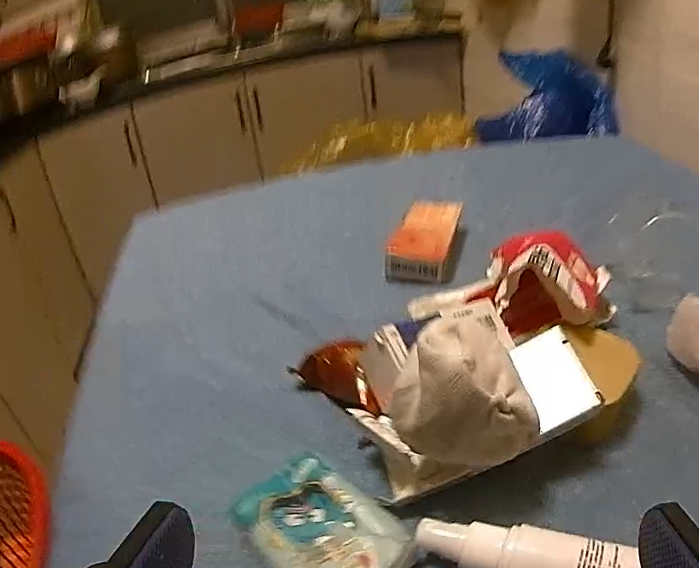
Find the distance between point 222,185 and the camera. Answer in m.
1.707
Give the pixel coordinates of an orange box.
425,237
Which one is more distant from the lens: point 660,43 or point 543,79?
point 543,79
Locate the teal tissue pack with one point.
323,538
